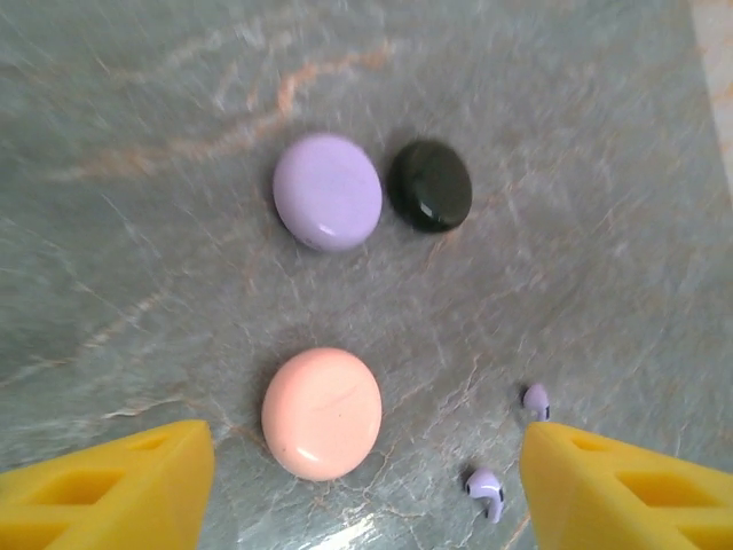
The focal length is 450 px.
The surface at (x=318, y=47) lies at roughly 0.214 meters from the camera.
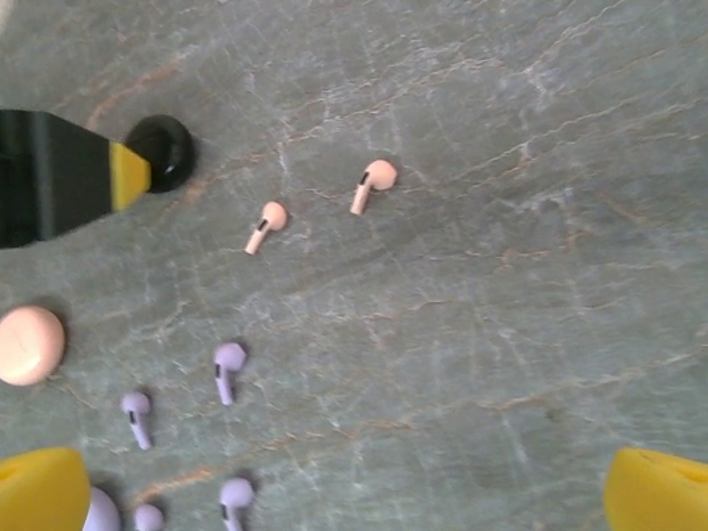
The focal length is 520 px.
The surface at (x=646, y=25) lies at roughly 0.268 meters from the camera.
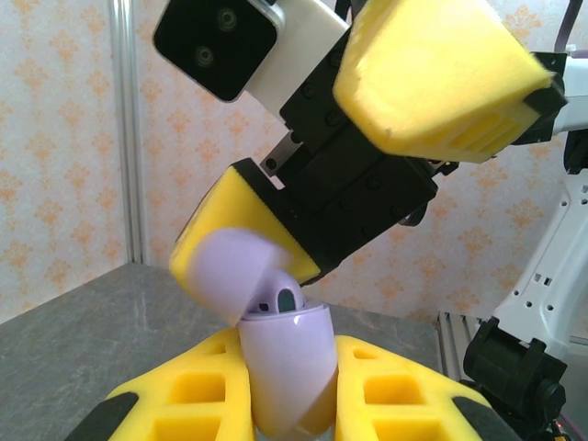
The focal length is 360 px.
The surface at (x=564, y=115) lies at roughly 0.260 meters from the camera.
